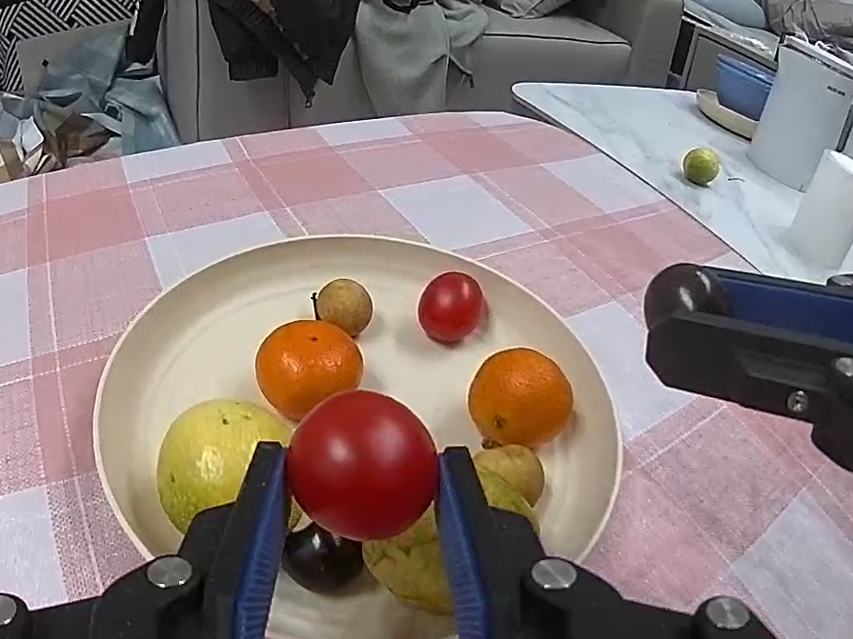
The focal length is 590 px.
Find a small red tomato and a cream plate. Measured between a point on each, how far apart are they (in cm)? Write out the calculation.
Small red tomato: pixel (452, 306), depth ≈ 25.3 cm
Cream plate: pixel (188, 361), depth ≈ 23.8 cm
Difference across the image ≈ 11.4 cm
Depth difference = 25.3 - 23.8 = 1.5 cm
Total distance = sqrt(difference across the image^2 + depth difference^2) = sqrt(11.4^2 + 1.5^2) = 11.5 cm
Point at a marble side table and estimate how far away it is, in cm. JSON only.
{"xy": [645, 142], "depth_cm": 74.4}
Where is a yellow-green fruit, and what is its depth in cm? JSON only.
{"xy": [216, 451], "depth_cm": 15.9}
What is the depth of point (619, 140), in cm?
73.4
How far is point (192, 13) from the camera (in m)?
0.94
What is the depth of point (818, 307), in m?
0.12
